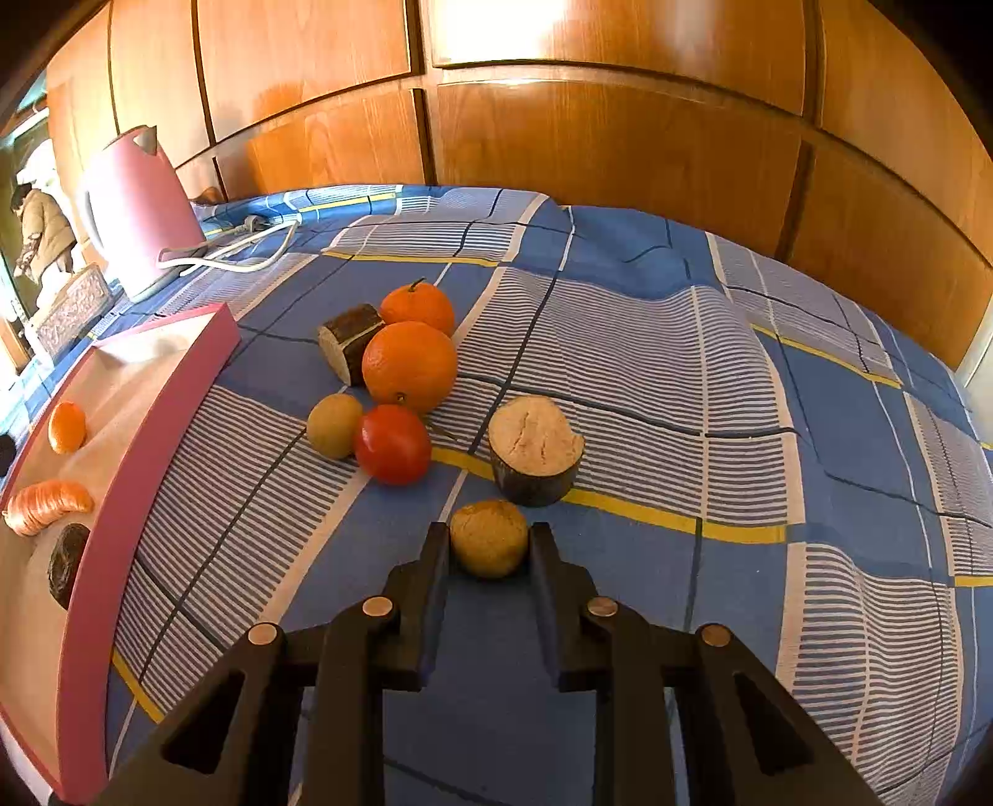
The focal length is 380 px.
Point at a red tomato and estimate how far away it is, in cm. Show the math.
Position in the image: (391, 438)
Edges: (392, 405), (392, 484)
Size in pixels = 484 - 405 = 79 px
Physical size ≈ 2.9 cm
Distance from the camera = focal length · physical size / size in pixels = 380 · 2.9 / 79 = 13.9 cm
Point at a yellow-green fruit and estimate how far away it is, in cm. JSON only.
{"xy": [332, 423], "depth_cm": 14.3}
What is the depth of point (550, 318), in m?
0.207
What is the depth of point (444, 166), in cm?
34.4
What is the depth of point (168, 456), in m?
0.145
